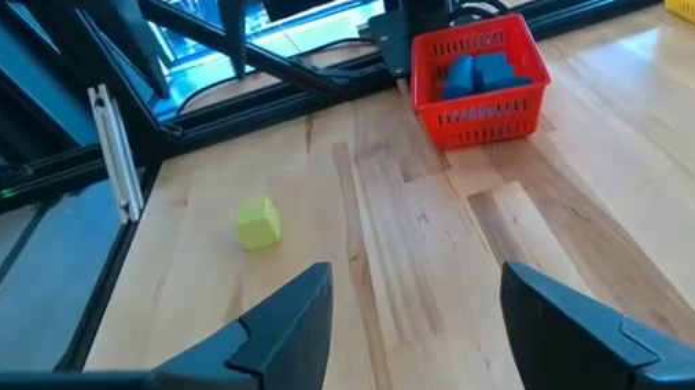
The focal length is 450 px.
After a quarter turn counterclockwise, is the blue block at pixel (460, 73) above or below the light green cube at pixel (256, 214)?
above

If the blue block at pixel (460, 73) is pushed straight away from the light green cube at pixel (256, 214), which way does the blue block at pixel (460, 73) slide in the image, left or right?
right

